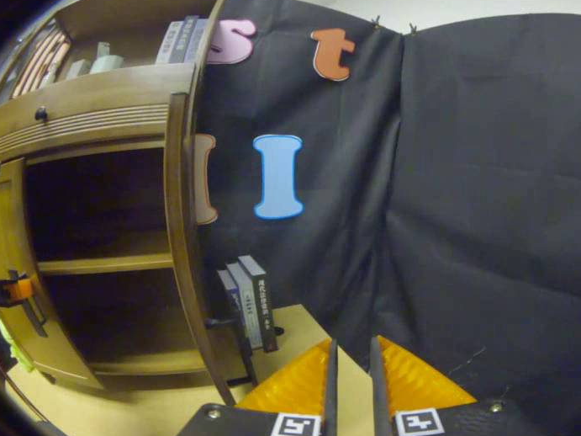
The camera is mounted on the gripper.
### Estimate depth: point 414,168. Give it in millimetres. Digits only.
842

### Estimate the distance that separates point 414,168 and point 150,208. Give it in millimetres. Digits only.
845

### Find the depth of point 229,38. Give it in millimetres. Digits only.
698

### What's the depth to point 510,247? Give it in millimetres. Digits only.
549

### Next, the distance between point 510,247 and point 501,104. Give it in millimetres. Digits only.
481

